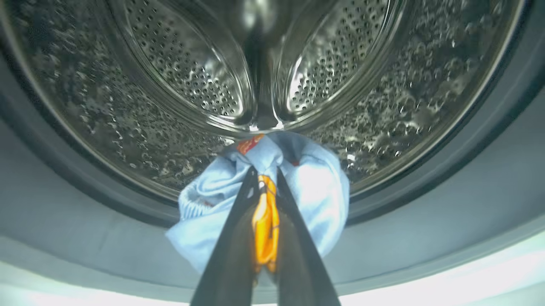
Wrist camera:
- What is the distance between the camera and the spot at (112,237)? Reply in plain English.
- The photo places the spot at (112,237) at a depth of 18.6 centimetres.
- distance from the spot at (112,237) to the spot at (93,201)? Reply in plain English.
- A straight line from the spot at (112,237) to the spot at (93,201) would be 3.7 centimetres long.
- What distance separates the spot at (91,207) from the spot at (84,208)? Reply in plain English.
- The distance from the spot at (91,207) to the spot at (84,208) is 0.7 centimetres.
- Estimate the distance between the camera and the spot at (91,207). Reply in plain English.
- The spot at (91,207) has a depth from the camera of 18.2 centimetres.
- The spot at (93,201) closer than 9.5 centimetres to the lens? True or false?
- false
- What depth would a depth sensor at the camera report for the spot at (84,208)? Reply in plain English.
- Relative to the camera, the spot at (84,208) sits at a depth of 17.4 centimetres.
